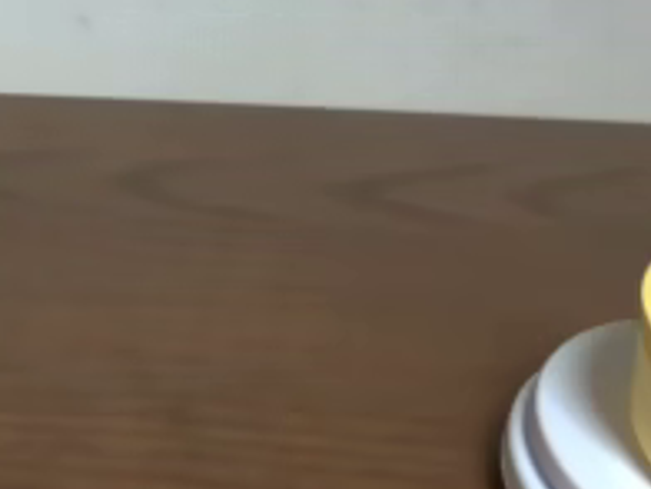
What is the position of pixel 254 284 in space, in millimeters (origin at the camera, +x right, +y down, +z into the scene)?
(-31, 17, 464)

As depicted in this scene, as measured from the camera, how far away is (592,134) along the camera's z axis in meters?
0.672

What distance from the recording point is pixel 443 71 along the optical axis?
0.653 meters

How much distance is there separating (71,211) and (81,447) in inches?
6.54

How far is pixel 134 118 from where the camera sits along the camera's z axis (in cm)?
59.5

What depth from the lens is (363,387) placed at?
0.415 m

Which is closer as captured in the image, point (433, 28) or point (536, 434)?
point (536, 434)

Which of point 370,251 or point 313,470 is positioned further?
point 370,251

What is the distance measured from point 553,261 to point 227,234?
5.96 inches

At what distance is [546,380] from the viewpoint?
1.240 feet

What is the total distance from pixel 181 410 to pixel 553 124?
36.5 centimetres

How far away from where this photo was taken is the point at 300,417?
39.1 centimetres

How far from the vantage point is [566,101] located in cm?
68.1

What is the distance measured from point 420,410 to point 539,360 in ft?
0.222

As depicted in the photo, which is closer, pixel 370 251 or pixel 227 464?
pixel 227 464

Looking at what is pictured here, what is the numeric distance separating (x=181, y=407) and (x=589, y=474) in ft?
0.454

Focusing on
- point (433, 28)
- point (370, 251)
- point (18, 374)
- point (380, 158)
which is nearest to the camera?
point (18, 374)

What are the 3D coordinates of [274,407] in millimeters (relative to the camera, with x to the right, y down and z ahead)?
(-19, 59, 394)

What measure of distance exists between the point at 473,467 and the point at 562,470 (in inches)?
2.09

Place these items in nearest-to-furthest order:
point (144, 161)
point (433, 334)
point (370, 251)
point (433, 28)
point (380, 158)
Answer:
point (433, 334), point (370, 251), point (144, 161), point (380, 158), point (433, 28)

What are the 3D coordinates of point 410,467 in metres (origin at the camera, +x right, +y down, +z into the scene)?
(0.028, 0.077, 0.378)

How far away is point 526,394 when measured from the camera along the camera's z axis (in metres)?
0.388

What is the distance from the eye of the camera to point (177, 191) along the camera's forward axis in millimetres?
528
